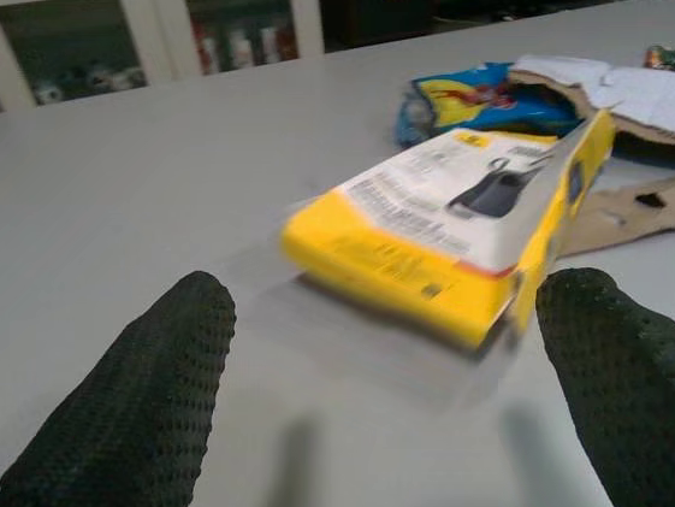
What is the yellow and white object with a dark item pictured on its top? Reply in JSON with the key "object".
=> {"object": "box"}
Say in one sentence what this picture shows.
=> Two dark, textured gripper fingers point toward a yellow and white box on a pale tabletop, with a blue packet and torn cardboard behind it.
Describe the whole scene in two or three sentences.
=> A pale table holds a slightly blurry yellow and white box, with a shiny blue and yellow packet and pieces of torn cardboard behind it. Two dark gripper fingers with a bumpy texture reach in from the bottom corners. In the background there is a light-framed cabinet with glass panes and some items inside.
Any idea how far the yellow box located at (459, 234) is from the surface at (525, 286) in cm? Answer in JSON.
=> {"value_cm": 4.9}
